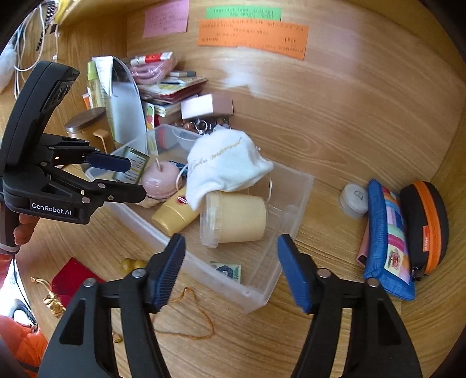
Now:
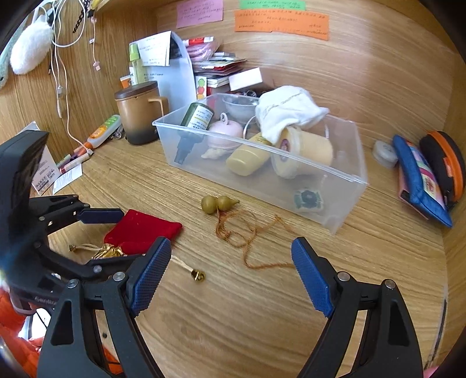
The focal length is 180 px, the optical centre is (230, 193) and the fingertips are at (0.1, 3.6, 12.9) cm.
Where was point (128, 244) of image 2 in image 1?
[65, 297]
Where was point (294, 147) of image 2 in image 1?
[211, 219]
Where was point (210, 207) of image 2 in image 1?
[127, 271]
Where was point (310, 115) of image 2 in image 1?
[241, 179]
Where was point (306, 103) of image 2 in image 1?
[240, 160]
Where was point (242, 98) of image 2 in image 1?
[186, 133]
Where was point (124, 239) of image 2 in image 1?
[63, 291]
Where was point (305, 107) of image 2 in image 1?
[237, 166]
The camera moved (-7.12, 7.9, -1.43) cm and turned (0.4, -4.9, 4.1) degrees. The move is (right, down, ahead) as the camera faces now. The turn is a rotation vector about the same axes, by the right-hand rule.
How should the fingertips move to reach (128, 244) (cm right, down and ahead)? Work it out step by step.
Match in image 1: (65, 297)
Lens distortion: too large to triangulate
Depth by eye ~ 12.7 cm
Right of the camera ~ -8.5 cm
Down from the camera ~ 4.2 cm
From the fingertips = (right, down, depth) - fingertips = (-8.5, 4.2, 12.7) - (0.1, 3.6, 12.9) = (-8.6, 0.6, -0.2) cm
Is that point where the fingertips would close? no
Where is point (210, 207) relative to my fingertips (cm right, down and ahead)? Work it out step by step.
Match in image 1: (127, 271)
Lens distortion: too large to triangulate
Depth by eye ~ 18.3 cm
Right of the camera = (x - centre x) * depth / focal length = (210 - 230) * 18.3 / 180 = -2.0 cm
Down from the camera = (y - centre y) * depth / focal length = (207 - 193) * 18.3 / 180 = 1.4 cm
From the fingertips = (right, down, depth) - fingertips = (-2.0, 1.4, 18.3) - (0.1, 3.6, 12.9) = (-2.1, -2.2, 5.4) cm
Is that point where the fingertips would close? no
